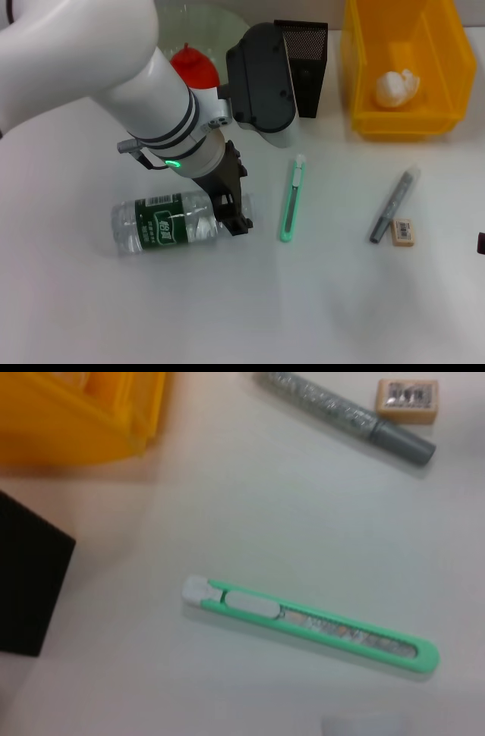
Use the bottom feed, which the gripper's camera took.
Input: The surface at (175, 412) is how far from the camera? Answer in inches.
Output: 11.6
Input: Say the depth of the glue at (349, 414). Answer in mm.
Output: 257
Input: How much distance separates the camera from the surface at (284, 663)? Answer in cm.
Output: 23.2
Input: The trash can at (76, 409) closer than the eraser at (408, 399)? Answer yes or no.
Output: Yes.
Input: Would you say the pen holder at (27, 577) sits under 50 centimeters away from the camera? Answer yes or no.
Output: Yes.
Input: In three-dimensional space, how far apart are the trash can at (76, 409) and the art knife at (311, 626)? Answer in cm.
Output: 15.1
